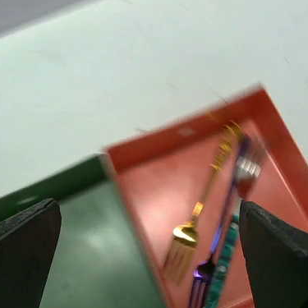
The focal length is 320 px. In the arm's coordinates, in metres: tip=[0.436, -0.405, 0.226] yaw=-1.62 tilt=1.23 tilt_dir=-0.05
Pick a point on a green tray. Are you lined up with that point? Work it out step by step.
Green tray: pixel (99, 268)
Where the gripper would land if lowered vertically: (154, 252)
Error right in the image: about -0.058 m
Error up in the image: about -0.016 m
Image right, in the arm's axes = (cos(yaw), sin(yaw)) = (cos(-1.62), sin(-1.62)) = (-0.049, -0.999)
Image up, in the arm's axes = (-sin(yaw), cos(yaw)) = (0.999, -0.049)
Move = error right * image right + error up * image up = -0.058 * (-0.049, -0.999) + (-0.016) * (0.999, -0.049) = (-0.013, 0.059) m
Target = tip + move = (0.436, -0.405) + (-0.013, 0.059) = (0.423, -0.346) m
Distance to move = sqrt((-0.013)^2 + 0.059^2) = 0.060 m
Lined up (within 0.02 m)? 0.060 >= 0.02, so no
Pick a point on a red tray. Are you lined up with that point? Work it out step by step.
Red tray: pixel (159, 182)
Where the gripper would land if lowered vertically: (154, 252)
Error right in the image: about 0.004 m
Error up in the image: about 0.079 m
Image right, in the arm's axes = (cos(yaw), sin(yaw)) = (cos(-1.62), sin(-1.62)) = (-0.049, -0.999)
Image up, in the arm's axes = (-sin(yaw), cos(yaw)) = (0.999, -0.049)
Move = error right * image right + error up * image up = 0.004 * (-0.049, -0.999) + 0.079 * (0.999, -0.049) = (0.079, -0.008) m
Target = tip + move = (0.436, -0.405) + (0.079, -0.008) = (0.515, -0.413) m
Distance to move = sqrt(0.079^2 + (-0.008)^2) = 0.079 m
Lined up (within 0.02 m)? 0.079 >= 0.02, so no
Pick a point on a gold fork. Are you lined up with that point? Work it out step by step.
Gold fork: pixel (186, 232)
Where the gripper would land if lowered vertically: (154, 252)
Error right in the image: about 0.034 m
Error up in the image: about 0.022 m
Image right, in the arm's axes = (cos(yaw), sin(yaw)) = (cos(-1.62), sin(-1.62)) = (-0.049, -0.999)
Image up, in the arm's axes = (-sin(yaw), cos(yaw)) = (0.999, -0.049)
Move = error right * image right + error up * image up = 0.034 * (-0.049, -0.999) + 0.022 * (0.999, -0.049) = (0.020, -0.035) m
Target = tip + move = (0.436, -0.405) + (0.020, -0.035) = (0.456, -0.440) m
Distance to move = sqrt(0.020^2 + (-0.035)^2) = 0.040 m
Lined up (within 0.02 m)? 0.040 >= 0.02, so no
